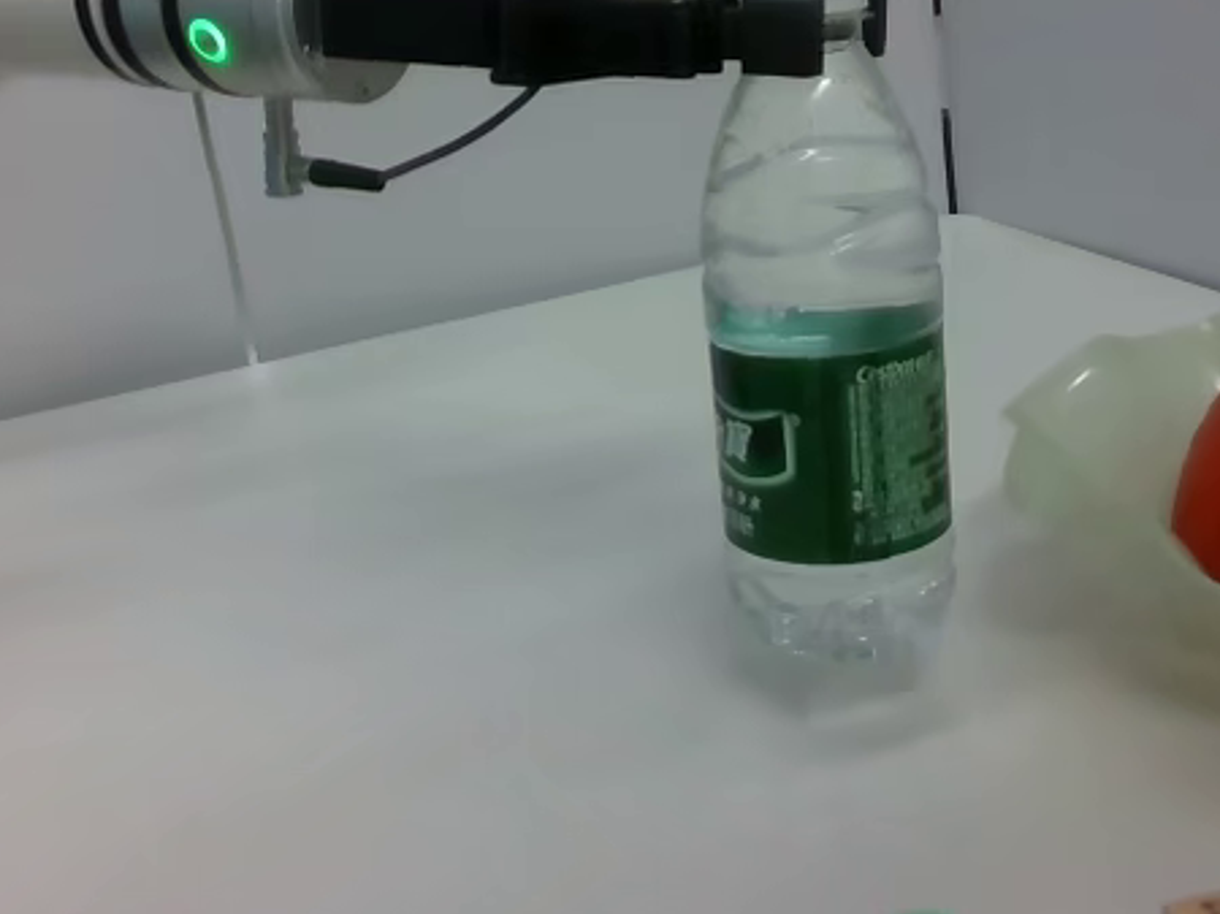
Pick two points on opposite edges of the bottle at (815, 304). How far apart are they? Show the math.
Real size ≈ 5.8 cm
Edges: (709, 310), (942, 297)
Size in pixels = √((942 − 709)² + (310 − 297)²) = 233 px
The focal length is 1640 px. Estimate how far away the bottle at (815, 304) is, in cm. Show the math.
Depth = focal length × real size ÷ size in pixels = 1640 × 5.8 ÷ 233 = 40.8 cm
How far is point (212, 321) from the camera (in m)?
0.847
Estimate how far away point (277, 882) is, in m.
0.397
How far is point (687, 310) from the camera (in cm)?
82.8
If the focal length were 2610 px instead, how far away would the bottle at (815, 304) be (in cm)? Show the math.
Depth = focal length × real size ÷ size in pixels = 2610 × 5.8 ÷ 233 = 65.0 cm
